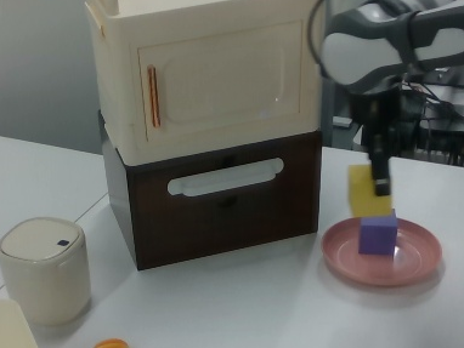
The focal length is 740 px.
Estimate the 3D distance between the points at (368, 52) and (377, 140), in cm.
23.4
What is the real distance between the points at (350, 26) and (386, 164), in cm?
26.7
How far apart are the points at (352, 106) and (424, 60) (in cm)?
26.8
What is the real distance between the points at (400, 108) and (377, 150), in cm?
7.3
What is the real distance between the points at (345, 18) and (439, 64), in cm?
14.1
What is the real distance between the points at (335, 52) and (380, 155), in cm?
22.5
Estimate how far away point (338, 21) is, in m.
0.91
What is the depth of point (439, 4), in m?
0.91
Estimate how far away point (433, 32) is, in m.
0.79
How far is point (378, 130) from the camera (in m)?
1.08
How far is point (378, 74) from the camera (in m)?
0.88
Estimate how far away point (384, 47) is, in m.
0.85
